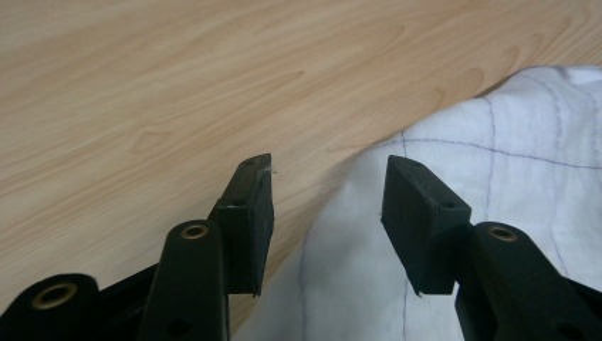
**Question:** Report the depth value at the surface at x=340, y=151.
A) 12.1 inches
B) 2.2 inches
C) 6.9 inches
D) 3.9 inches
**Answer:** C

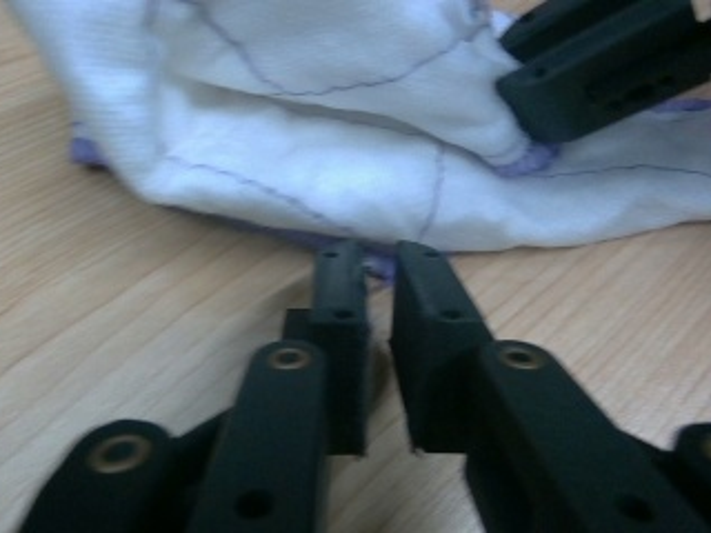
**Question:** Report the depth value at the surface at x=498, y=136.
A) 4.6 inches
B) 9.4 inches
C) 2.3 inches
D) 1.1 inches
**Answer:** A

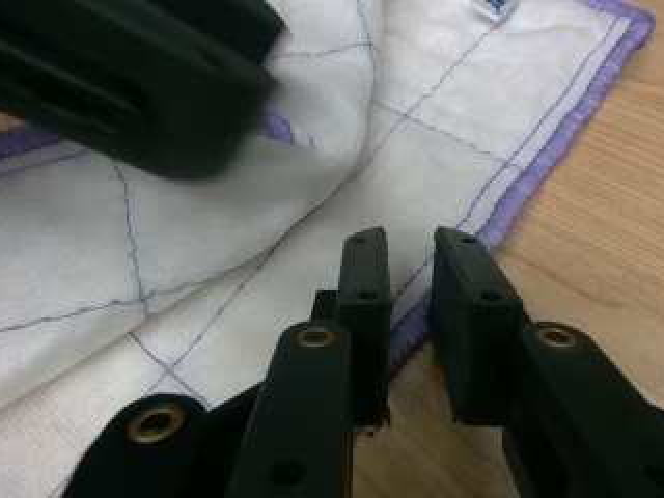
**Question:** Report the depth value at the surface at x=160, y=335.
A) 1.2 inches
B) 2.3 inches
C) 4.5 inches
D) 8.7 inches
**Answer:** C

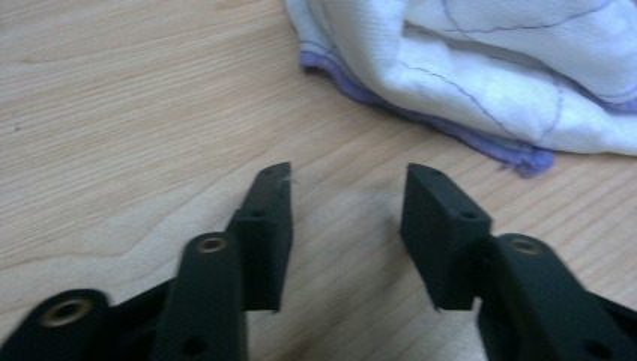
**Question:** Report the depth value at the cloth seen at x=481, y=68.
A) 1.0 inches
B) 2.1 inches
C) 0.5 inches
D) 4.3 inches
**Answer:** D

